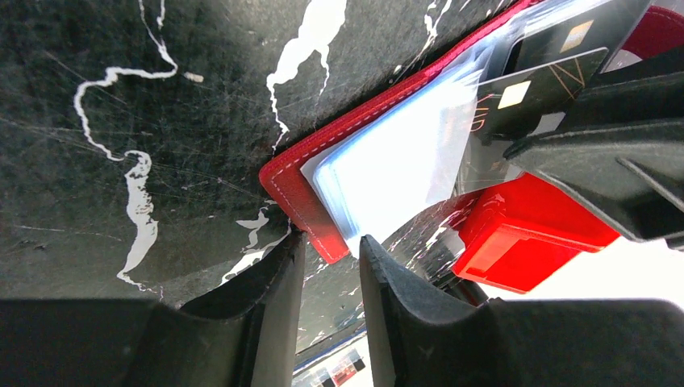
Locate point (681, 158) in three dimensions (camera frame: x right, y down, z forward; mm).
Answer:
(119, -13, 119)

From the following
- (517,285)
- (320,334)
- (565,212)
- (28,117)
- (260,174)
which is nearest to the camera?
(28,117)

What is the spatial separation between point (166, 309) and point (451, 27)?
101 millimetres

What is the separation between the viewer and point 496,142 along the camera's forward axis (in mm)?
148

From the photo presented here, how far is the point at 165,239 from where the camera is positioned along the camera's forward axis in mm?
102

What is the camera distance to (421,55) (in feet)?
0.335

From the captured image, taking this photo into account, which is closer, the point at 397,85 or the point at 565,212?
the point at 397,85

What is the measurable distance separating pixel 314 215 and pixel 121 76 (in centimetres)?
8.0

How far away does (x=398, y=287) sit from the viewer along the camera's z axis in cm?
8.7

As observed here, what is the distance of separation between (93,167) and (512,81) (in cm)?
12.6

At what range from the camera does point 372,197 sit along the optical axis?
137 mm

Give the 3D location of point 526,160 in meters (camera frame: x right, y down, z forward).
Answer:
(0.074, -0.014, 0.135)

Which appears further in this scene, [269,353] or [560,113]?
[560,113]

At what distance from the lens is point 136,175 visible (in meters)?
0.079

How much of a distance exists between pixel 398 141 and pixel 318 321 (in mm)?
228

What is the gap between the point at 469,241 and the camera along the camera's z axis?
293 millimetres

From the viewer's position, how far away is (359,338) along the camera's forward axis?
557 millimetres
